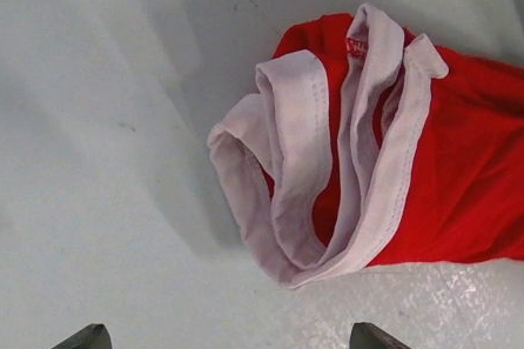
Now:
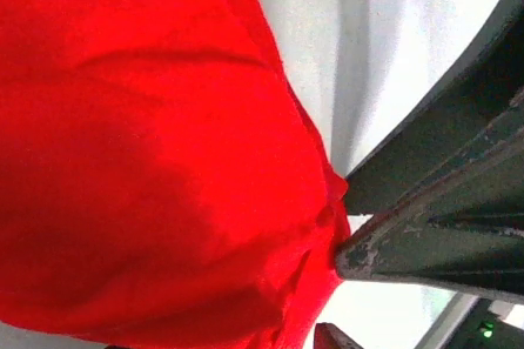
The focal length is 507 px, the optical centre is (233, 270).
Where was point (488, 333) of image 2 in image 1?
out of view
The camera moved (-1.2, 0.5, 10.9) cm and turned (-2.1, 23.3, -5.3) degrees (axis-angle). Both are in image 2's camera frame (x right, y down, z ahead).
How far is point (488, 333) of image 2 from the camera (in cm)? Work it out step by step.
Same point in image 1: out of view, so can't triangulate
Depth by eye ≈ 40.6 cm
